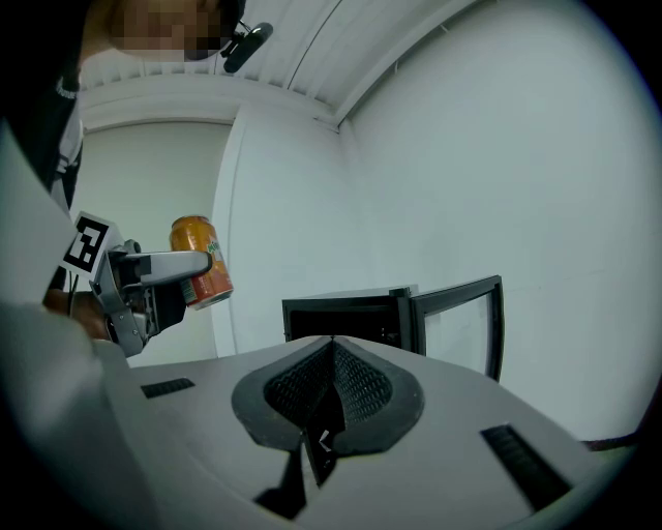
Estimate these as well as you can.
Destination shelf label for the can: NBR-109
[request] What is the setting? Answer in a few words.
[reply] Indoors, a white-walled room
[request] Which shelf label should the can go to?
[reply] NBR-109
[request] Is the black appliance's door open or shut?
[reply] Open
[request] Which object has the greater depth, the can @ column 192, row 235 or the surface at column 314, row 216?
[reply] the surface at column 314, row 216
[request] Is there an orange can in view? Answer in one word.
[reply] Yes
